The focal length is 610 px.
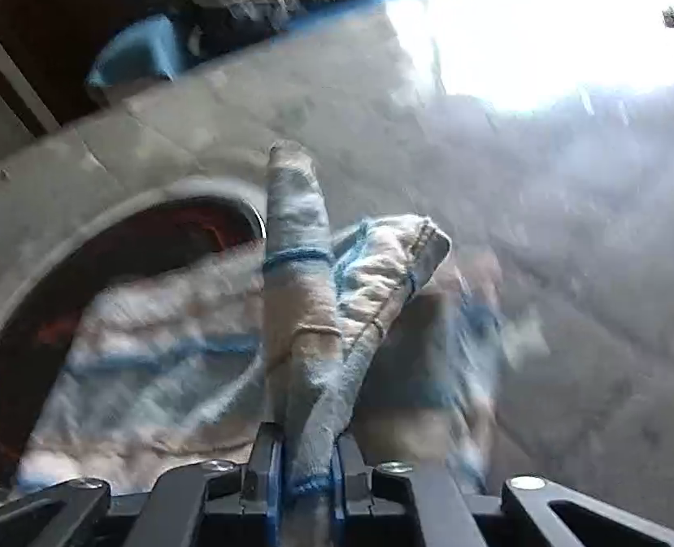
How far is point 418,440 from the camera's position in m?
0.156

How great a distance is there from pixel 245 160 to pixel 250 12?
1.248m

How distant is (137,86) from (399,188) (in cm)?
134.6

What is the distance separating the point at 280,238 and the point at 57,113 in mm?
2902

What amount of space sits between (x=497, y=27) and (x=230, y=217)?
227 millimetres

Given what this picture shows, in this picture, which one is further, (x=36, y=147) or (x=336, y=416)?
(x=36, y=147)

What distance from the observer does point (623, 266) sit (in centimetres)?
21.3

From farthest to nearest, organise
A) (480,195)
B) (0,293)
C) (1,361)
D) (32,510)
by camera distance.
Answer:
(0,293) → (1,361) → (480,195) → (32,510)

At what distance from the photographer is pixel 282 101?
44.1 centimetres

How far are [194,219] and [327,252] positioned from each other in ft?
0.797

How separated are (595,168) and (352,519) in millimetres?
221

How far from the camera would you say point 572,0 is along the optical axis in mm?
378

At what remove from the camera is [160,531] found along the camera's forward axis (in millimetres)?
74

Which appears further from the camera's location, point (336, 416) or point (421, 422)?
point (421, 422)

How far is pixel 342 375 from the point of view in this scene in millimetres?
133

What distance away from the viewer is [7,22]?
2349mm

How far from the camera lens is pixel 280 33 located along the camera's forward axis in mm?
1530

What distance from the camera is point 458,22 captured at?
419 mm

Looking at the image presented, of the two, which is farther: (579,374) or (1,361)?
(1,361)

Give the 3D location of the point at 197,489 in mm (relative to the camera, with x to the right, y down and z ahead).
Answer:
(-21, 33, 87)

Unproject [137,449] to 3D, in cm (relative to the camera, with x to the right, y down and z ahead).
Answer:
(-7.5, 6.6, 21.3)

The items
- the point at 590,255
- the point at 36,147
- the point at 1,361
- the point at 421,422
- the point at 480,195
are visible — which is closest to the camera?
the point at 421,422

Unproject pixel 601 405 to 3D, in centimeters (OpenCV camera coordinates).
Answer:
(8.6, 4.2, 17.9)
